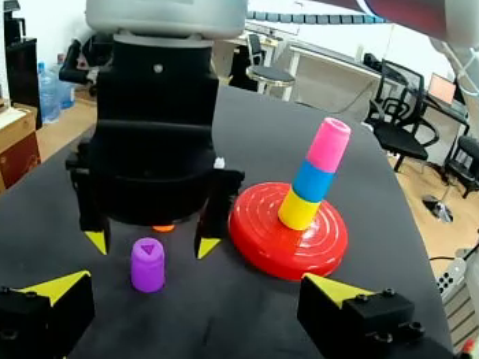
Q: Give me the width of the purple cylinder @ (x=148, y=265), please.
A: That'd be about 39 mm.
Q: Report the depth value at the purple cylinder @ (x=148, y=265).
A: 291 mm, roughly.
